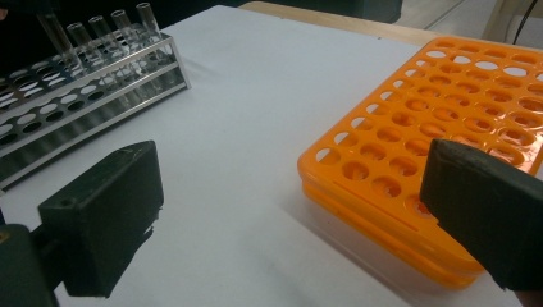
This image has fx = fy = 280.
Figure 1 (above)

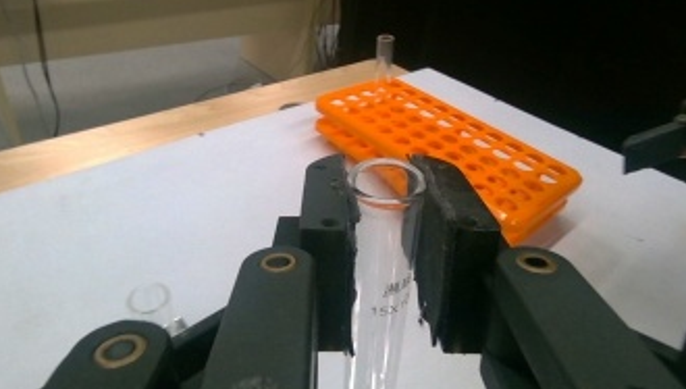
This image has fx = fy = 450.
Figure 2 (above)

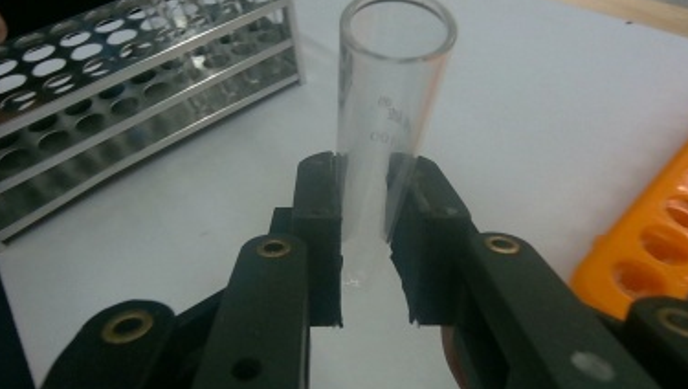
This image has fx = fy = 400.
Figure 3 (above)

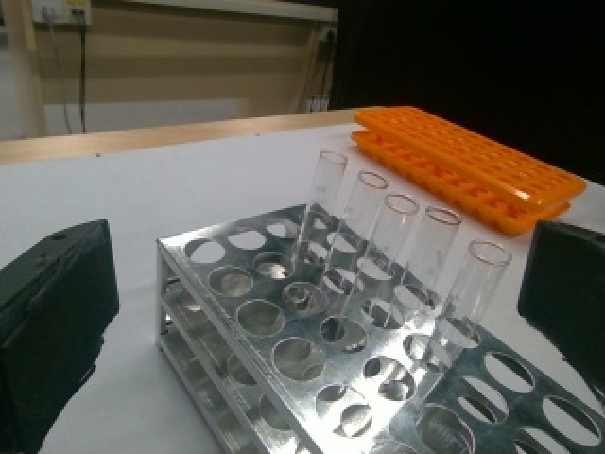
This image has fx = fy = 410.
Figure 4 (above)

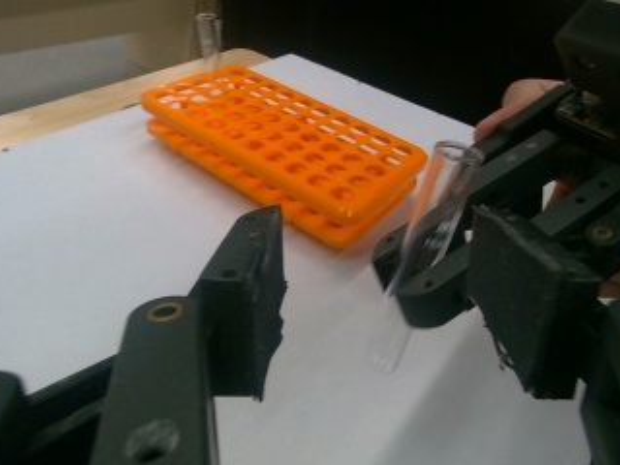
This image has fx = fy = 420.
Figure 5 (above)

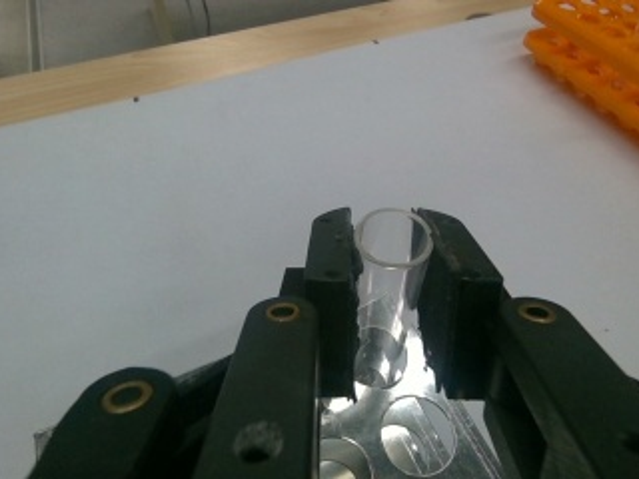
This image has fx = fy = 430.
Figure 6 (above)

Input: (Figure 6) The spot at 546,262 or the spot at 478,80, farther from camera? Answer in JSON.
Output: {"result": "spot at 478,80"}
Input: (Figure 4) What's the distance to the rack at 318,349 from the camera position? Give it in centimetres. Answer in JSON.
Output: {"result_cm": 15.3}
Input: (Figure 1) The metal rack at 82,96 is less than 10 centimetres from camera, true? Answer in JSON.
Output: {"result": false}
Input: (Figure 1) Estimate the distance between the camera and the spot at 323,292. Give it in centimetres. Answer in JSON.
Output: {"result_cm": 18.0}
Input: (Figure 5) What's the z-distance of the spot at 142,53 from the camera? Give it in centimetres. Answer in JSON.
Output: {"result_cm": 199.2}
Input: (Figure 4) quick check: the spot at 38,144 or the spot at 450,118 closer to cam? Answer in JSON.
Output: {"result": "spot at 38,144"}
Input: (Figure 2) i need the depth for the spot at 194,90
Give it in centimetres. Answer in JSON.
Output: {"result_cm": 195.7}
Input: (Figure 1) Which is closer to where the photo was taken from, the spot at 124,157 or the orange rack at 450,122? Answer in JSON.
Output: {"result": "spot at 124,157"}
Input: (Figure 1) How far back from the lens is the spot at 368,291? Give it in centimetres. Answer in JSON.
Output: {"result_cm": 17.7}
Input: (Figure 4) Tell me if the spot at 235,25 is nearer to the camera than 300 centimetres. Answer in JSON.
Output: {"result": true}
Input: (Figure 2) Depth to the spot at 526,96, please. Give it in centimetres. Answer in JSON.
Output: {"result_cm": 120.2}
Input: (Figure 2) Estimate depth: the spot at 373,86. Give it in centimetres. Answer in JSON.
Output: {"result_cm": 51.0}
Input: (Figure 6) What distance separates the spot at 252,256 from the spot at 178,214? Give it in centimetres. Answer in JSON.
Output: {"result_cm": 5.3}
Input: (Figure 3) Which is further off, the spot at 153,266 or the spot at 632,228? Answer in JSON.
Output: {"result": "spot at 153,266"}
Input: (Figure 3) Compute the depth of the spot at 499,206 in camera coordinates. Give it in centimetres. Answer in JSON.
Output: {"result_cm": 23.5}
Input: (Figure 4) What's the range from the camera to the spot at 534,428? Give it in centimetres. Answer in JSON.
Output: {"result_cm": 14.6}
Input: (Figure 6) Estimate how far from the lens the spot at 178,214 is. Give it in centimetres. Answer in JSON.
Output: {"result_cm": 24.7}
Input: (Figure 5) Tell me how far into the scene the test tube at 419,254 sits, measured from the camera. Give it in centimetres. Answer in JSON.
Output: {"result_cm": 13.8}
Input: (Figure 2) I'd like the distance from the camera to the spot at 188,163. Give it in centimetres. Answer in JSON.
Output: {"result_cm": 42.8}
